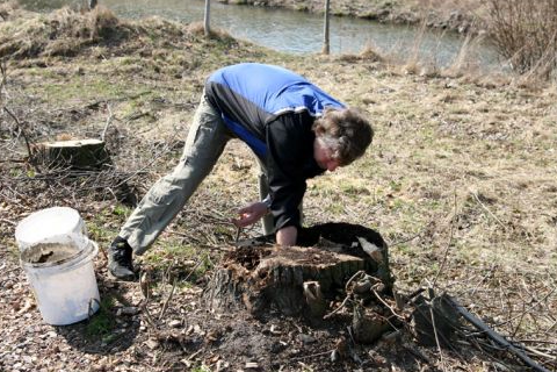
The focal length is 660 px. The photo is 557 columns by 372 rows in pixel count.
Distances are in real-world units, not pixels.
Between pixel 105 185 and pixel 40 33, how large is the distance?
659 cm

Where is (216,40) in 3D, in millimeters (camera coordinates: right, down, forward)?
(-1123, -2635, 11986)

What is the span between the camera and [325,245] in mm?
3095

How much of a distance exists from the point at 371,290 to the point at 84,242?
4.56 feet

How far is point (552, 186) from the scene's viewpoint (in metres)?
5.99

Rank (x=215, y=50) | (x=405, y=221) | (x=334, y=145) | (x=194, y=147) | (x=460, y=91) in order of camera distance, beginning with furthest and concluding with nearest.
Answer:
(x=215, y=50)
(x=460, y=91)
(x=405, y=221)
(x=194, y=147)
(x=334, y=145)

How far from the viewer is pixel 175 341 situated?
9.56ft

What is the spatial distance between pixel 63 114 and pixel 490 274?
16.5 feet

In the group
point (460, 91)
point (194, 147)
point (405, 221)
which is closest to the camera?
point (194, 147)

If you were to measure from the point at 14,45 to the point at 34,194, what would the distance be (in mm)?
6309

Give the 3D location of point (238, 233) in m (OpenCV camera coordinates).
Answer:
(-0.24, 0.28, 3.92)

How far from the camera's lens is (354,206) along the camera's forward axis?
5.35 meters

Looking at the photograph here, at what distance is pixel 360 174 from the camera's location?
6.06 meters

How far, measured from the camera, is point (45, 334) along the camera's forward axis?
305cm

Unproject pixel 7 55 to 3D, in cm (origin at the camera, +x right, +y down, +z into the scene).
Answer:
(-402, -194, 983)

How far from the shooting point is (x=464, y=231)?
16.4 feet

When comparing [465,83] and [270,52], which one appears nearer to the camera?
[465,83]

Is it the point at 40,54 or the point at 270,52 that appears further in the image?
the point at 270,52

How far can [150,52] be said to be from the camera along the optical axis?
10254 mm

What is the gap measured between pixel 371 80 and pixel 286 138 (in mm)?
7158

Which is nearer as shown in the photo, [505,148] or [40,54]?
[505,148]

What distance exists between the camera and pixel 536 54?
10.4 m

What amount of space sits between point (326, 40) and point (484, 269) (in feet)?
29.5
